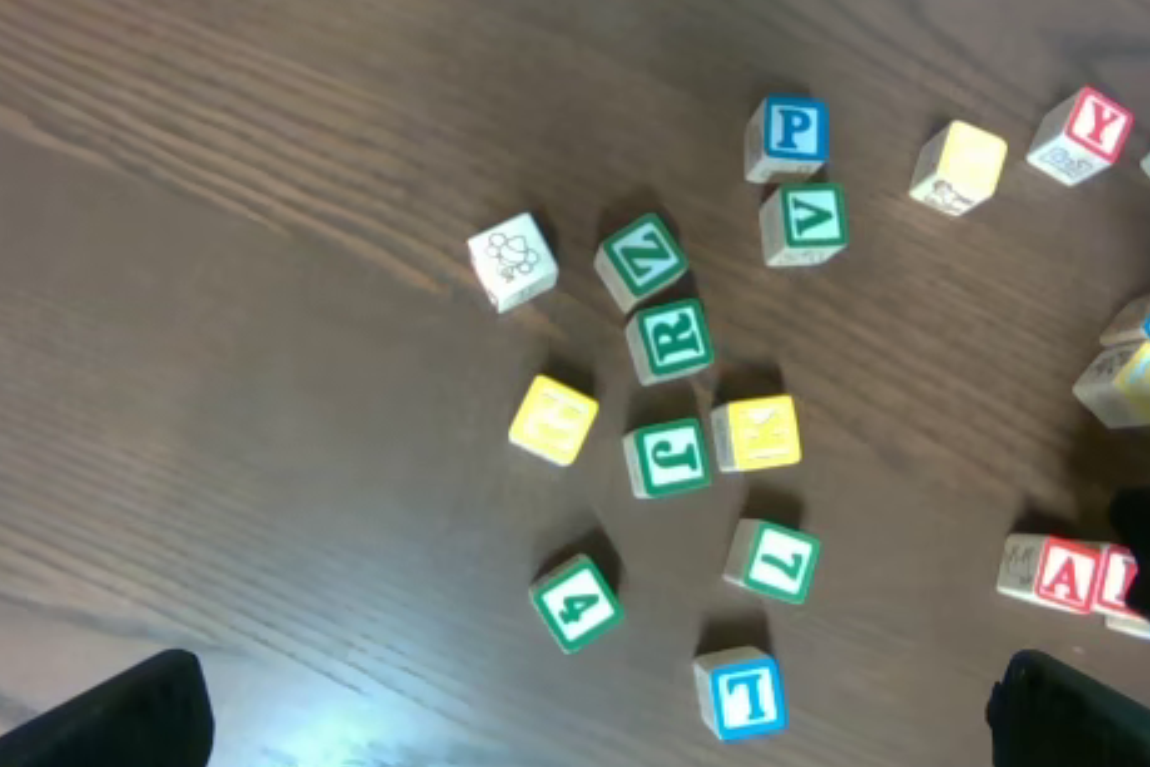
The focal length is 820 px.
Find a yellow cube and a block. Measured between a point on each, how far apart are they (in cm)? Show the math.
Yellow cube: pixel (557, 412), depth ≈ 35.1 cm
Block: pixel (953, 176), depth ≈ 38.5 cm
Gap across the image ≈ 21.7 cm
Depth gap = 38.5 - 35.1 = 3.4 cm
Total distance = √(gap across the image² + depth gap²) = √(21.7² + 3.4²) = 22.0 cm
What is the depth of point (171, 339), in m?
0.36
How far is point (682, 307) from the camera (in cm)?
36.2
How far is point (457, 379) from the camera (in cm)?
37.7
